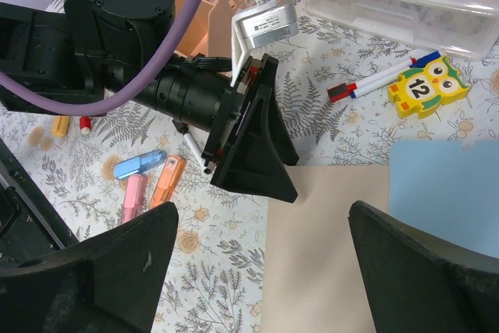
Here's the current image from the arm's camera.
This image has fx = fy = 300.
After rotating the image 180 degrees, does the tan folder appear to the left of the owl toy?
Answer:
no
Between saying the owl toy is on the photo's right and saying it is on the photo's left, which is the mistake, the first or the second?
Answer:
the second
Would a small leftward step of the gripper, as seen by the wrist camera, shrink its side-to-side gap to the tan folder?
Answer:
no
